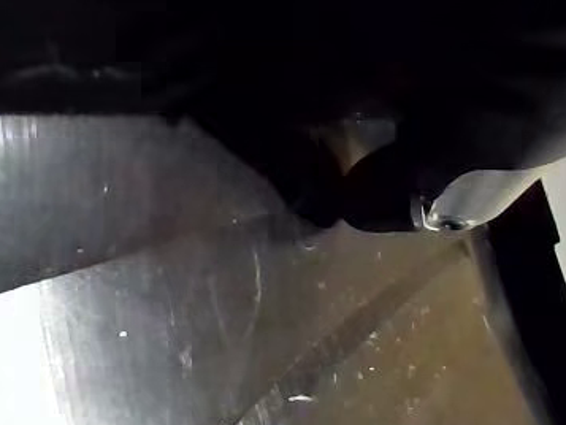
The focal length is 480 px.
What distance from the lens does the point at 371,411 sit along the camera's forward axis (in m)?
0.13

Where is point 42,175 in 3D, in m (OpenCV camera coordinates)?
(-0.041, -0.006, 0.078)

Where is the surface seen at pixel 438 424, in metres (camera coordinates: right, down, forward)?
(0.048, 0.066, 0.149)

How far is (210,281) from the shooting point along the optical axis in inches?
3.73

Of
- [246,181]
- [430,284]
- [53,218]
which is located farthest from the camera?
[430,284]

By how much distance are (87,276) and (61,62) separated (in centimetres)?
3.7

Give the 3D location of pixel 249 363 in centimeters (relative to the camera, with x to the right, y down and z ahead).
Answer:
(-0.7, 3.2, 9.9)

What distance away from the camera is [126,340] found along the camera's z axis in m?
0.08

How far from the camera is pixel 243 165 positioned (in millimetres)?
107

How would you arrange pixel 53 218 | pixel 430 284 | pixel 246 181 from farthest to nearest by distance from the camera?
1. pixel 430 284
2. pixel 246 181
3. pixel 53 218

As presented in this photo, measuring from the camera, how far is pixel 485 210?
0.10m

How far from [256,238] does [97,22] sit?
0.05 metres

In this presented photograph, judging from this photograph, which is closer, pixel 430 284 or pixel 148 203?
pixel 148 203

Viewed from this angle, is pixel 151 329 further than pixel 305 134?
No

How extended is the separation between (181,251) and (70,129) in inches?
1.17

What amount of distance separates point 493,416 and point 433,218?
0.383ft

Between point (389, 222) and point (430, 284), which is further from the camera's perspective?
point (430, 284)

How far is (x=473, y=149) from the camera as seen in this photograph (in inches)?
3.24

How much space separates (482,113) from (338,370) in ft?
0.23

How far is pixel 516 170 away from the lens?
8.2 cm

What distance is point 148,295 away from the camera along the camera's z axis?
0.08m

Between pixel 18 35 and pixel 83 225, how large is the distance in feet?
0.10

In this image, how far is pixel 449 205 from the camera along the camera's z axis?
0.10 m
